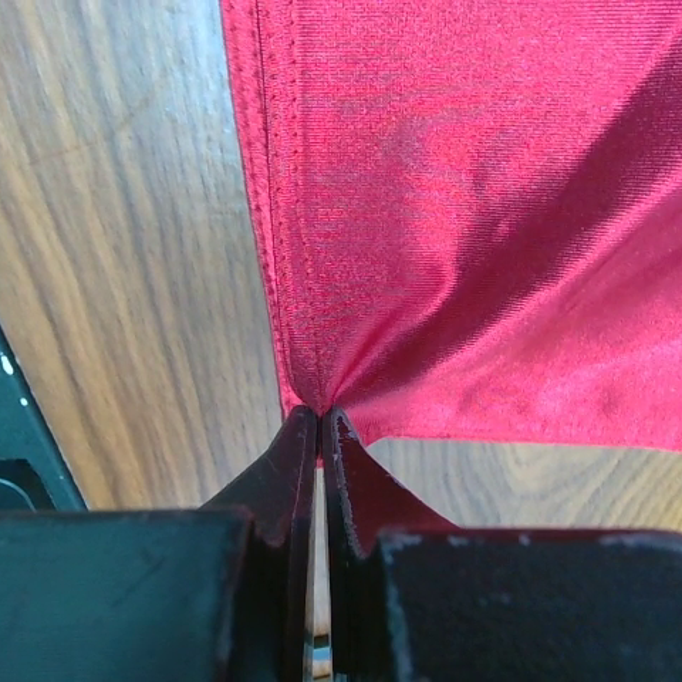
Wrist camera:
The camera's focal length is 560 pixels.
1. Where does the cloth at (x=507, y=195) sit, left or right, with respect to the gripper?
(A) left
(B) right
(B) right
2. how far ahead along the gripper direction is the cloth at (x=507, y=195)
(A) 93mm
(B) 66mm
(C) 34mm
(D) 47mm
(C) 34mm
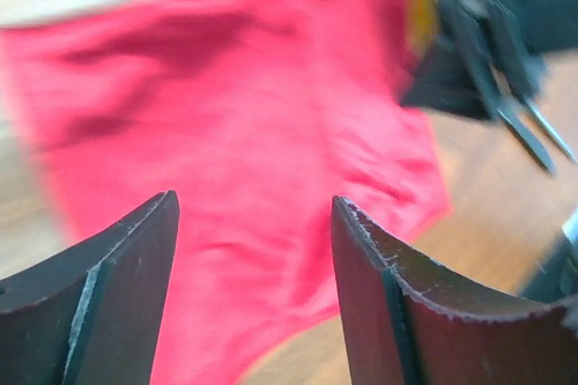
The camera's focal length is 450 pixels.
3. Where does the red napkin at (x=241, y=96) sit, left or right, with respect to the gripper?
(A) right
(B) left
(B) left
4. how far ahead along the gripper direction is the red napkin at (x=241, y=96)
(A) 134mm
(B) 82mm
(A) 134mm
